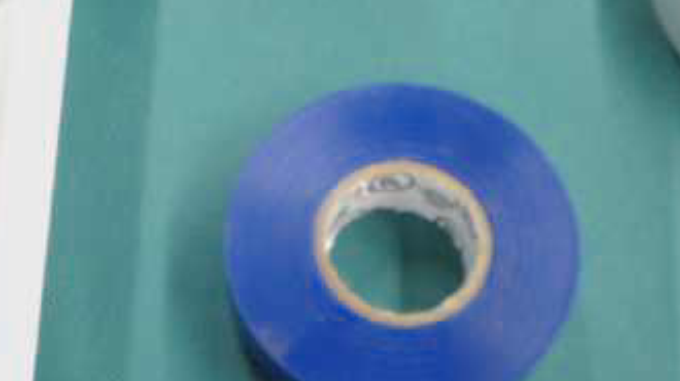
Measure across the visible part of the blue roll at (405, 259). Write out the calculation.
Actual size ≈ 7.3 cm
Opposite edges: (225, 259), (578, 259)
Size in pixels = 578 - 225 = 353 px
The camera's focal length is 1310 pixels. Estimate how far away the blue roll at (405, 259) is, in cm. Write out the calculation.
Distance = focal length · actual size / size in pixels = 1310 · 7.3 / 353 = 27.1 cm
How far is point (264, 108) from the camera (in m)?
0.296
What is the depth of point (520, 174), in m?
0.277
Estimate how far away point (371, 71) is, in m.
0.301
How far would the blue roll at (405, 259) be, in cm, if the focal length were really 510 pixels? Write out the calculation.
Distance = focal length · actual size / size in pixels = 510 · 7.3 / 353 = 10.5 cm
